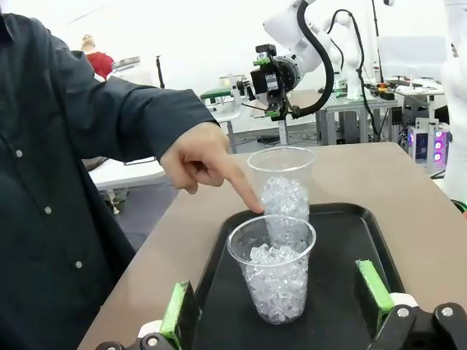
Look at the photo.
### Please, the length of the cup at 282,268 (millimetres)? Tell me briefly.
The object referred to as the cup at 282,268 is roughly 121 mm long.

